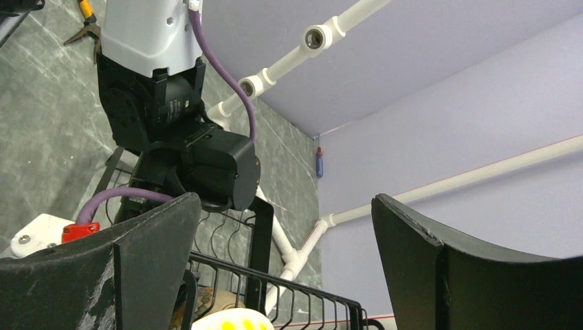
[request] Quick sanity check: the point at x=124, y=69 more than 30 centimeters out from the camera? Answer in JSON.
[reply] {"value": false}
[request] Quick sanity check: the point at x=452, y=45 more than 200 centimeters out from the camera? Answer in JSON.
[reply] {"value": false}
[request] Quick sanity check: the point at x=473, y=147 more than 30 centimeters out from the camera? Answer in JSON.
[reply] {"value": true}
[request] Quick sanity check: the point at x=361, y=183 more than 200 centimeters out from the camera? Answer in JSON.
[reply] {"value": false}
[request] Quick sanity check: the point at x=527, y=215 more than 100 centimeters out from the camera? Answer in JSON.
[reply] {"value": false}
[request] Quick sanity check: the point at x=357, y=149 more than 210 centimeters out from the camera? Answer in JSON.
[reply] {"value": false}
